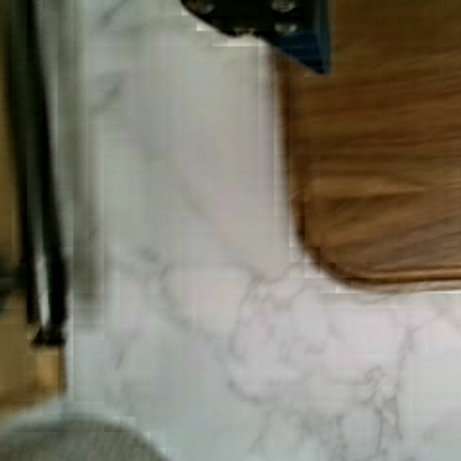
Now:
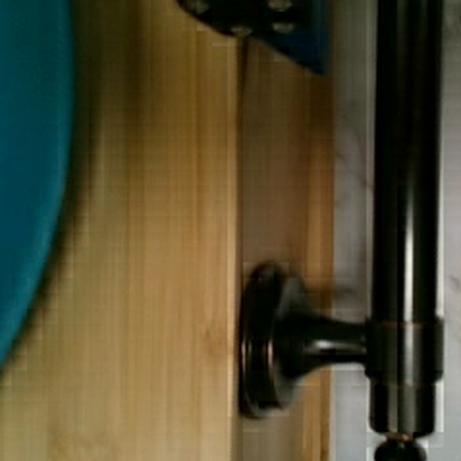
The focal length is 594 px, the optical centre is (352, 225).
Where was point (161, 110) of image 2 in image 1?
out of view
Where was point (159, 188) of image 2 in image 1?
out of view
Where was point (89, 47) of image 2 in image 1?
out of view
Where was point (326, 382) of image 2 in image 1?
hidden
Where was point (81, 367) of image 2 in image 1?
out of view
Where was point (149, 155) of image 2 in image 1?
out of view
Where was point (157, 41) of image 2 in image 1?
out of view
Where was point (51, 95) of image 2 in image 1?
out of view
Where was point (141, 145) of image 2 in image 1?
out of view
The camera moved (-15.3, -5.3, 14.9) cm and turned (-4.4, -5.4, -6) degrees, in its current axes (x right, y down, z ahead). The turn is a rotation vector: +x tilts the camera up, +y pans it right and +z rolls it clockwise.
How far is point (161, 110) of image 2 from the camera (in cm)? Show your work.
Same point in image 1: out of view, so can't triangulate
Depth ≈ 15.3 cm
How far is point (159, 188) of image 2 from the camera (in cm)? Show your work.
Same point in image 1: out of view, so can't triangulate
Depth ≈ 15.3 cm
